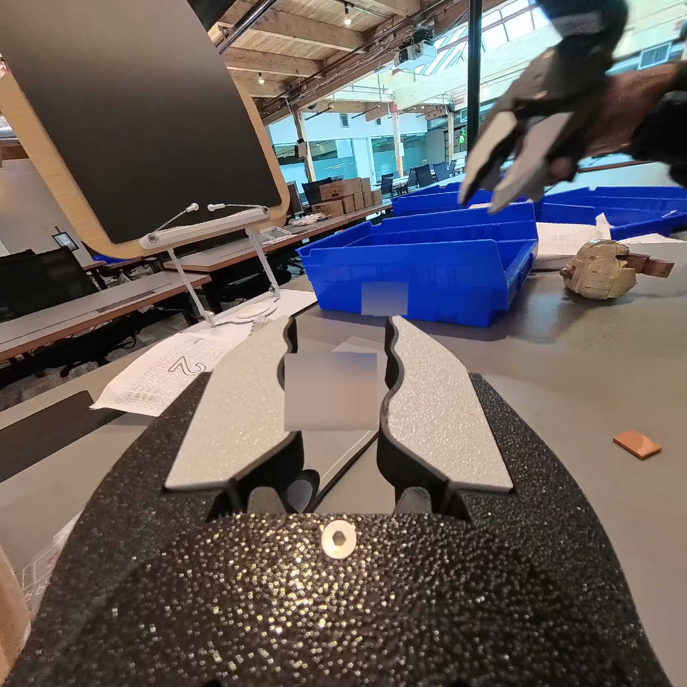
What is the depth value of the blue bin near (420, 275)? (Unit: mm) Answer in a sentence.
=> The blue bin near (420, 275) lies at roughly 341 mm from the camera.
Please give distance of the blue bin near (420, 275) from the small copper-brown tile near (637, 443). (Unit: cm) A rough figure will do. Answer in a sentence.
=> A string stretched from the blue bin near (420, 275) to the small copper-brown tile near (637, 443) would measure 23 cm.
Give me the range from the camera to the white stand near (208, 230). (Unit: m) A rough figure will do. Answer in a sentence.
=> From where the picture was taken, the white stand near (208, 230) is about 0.47 m away.
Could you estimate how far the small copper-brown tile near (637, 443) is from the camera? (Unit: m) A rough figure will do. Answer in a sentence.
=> Relative to the camera, the small copper-brown tile near (637, 443) sits at a depth of 0.18 m.
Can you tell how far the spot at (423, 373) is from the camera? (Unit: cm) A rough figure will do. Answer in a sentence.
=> Along the camera's viewing axis, the spot at (423, 373) is 9 cm out.
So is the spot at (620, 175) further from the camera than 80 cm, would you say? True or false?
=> True.
